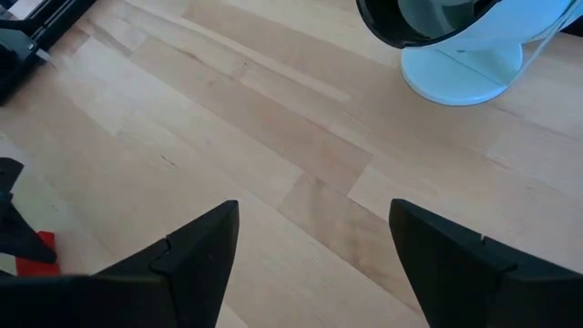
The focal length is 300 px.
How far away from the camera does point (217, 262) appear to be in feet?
0.27

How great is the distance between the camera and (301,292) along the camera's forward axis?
249mm

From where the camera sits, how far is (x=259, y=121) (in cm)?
32.3

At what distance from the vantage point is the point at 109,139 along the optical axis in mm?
369

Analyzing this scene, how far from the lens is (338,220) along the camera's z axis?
263mm

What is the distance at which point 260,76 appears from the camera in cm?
34.5

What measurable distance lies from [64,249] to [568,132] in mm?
503

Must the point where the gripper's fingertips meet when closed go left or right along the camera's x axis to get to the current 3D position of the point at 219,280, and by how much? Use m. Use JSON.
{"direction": "left", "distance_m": 0.031}

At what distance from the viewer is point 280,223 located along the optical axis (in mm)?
276

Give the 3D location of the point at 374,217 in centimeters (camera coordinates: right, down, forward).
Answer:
(7.3, 4.7, 25.7)

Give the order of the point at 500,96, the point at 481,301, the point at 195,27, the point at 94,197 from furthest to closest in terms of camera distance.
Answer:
the point at 195,27, the point at 94,197, the point at 500,96, the point at 481,301

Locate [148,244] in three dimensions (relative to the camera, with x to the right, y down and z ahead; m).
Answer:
(-0.145, 0.084, 0.302)

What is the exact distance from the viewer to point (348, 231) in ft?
0.84

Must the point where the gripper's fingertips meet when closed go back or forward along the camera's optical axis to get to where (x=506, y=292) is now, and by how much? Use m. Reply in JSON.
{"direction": "back", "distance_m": 0.052}

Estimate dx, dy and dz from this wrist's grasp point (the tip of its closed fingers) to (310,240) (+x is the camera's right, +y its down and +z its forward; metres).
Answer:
(0.006, 0.050, 0.154)

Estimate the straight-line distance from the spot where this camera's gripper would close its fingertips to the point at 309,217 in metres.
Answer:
0.17

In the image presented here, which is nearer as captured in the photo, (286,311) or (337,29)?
(286,311)

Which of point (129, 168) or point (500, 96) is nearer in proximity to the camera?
point (500, 96)

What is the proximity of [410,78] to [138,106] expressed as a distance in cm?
32.4

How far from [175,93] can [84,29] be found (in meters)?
0.25

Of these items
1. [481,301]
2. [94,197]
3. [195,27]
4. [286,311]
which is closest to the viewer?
[481,301]

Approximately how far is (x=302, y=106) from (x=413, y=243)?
243 mm

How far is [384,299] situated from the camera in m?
0.23

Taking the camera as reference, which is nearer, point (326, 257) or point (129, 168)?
point (326, 257)

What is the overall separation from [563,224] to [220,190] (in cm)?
28.9

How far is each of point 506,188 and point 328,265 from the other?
0.16 meters

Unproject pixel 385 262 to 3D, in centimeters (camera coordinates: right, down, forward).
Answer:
(7.7, 8.2, 24.1)
